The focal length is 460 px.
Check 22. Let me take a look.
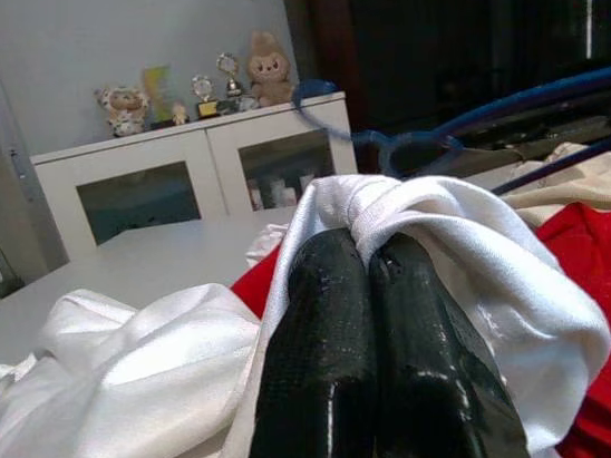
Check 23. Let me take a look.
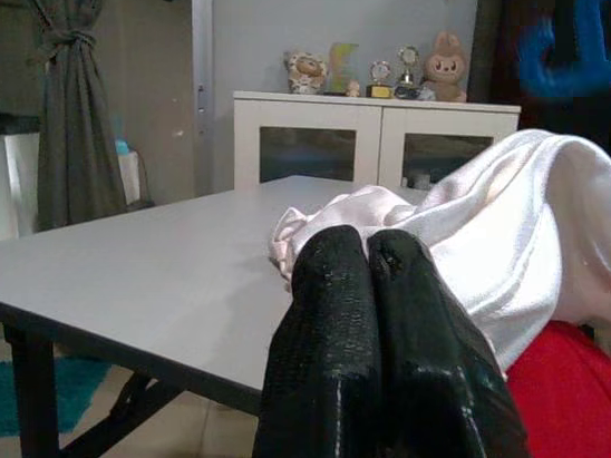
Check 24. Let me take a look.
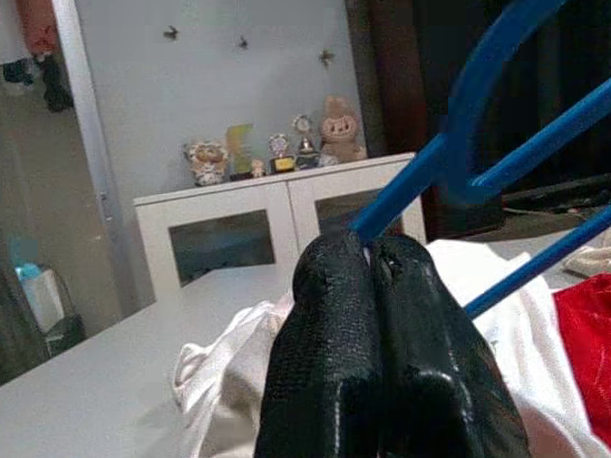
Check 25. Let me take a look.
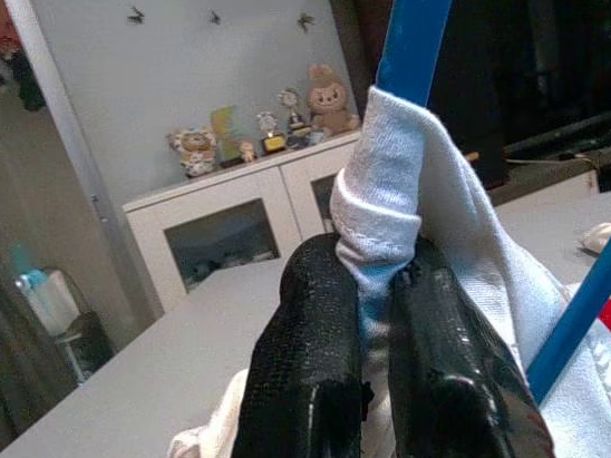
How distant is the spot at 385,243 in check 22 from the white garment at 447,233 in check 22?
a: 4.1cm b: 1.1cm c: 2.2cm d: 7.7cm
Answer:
b: 1.1cm
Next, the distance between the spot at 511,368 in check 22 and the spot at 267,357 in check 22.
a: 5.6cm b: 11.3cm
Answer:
a: 5.6cm
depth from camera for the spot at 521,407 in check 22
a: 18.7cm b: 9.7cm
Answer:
b: 9.7cm
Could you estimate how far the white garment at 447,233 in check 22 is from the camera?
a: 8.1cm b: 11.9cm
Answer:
a: 8.1cm
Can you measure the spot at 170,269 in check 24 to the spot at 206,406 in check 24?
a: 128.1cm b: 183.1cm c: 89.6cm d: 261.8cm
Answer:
c: 89.6cm
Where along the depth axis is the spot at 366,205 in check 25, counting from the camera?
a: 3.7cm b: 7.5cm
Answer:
b: 7.5cm
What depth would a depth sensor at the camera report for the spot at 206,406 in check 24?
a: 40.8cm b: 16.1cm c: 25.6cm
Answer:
c: 25.6cm
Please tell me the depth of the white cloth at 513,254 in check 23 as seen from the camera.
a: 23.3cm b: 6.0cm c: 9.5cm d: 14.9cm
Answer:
d: 14.9cm
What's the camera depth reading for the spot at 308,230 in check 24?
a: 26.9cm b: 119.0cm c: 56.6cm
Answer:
b: 119.0cm
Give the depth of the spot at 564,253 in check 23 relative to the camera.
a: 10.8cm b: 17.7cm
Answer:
b: 17.7cm
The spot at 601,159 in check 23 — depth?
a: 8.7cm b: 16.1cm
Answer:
b: 16.1cm
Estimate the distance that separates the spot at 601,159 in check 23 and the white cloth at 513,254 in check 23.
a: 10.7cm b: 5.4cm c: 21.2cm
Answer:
b: 5.4cm
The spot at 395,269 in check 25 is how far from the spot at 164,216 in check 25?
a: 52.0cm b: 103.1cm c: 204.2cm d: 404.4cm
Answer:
b: 103.1cm
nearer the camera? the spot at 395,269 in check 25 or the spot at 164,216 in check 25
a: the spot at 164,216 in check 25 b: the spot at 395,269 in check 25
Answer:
b: the spot at 395,269 in check 25
